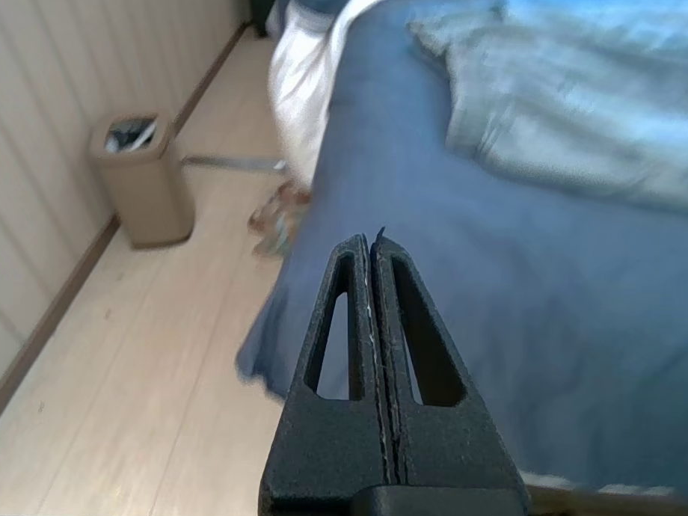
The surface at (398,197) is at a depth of 450 mm.
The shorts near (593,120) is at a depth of 488 mm.
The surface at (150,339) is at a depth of 1033 mm.
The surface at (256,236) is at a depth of 1264 mm.
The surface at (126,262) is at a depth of 1200 mm.
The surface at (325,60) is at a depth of 930 mm.
